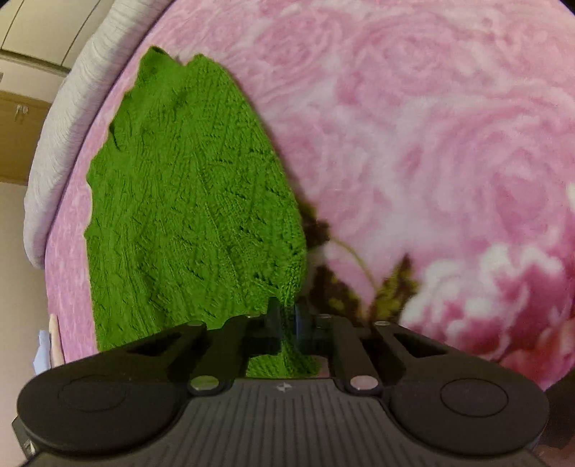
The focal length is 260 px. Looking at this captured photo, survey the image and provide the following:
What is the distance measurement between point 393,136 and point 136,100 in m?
0.420

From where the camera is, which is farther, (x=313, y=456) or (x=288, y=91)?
(x=288, y=91)

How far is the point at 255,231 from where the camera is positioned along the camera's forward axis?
17.7 cm

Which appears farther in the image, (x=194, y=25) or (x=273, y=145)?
(x=194, y=25)

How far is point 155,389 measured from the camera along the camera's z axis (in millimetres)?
51

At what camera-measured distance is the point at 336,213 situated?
6.58 inches

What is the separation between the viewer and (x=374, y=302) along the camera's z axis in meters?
0.146

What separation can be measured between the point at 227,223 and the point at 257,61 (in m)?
0.187

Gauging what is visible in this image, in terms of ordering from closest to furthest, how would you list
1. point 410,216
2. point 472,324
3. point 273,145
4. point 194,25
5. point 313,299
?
point 472,324, point 410,216, point 313,299, point 273,145, point 194,25

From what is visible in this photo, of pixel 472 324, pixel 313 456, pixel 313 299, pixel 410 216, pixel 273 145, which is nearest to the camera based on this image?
pixel 313 456

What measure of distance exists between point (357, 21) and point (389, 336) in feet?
0.821

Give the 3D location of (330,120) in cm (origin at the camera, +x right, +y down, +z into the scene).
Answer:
(3.4, -9.0, 17.8)

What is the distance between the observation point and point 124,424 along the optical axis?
3.8 cm

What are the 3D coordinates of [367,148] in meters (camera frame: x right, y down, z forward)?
(0.054, -0.061, 0.159)

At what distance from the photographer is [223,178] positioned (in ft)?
0.657

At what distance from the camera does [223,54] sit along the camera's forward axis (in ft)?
0.918

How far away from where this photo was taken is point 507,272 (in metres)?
0.102

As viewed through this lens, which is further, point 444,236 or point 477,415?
point 444,236

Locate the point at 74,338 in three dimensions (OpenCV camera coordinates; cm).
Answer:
(-58.2, 26.3, 54.0)

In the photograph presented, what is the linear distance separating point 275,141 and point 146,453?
0.211m

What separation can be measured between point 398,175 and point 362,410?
13.5 centimetres

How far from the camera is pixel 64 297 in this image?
63.6cm

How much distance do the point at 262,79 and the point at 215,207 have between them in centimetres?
14.0
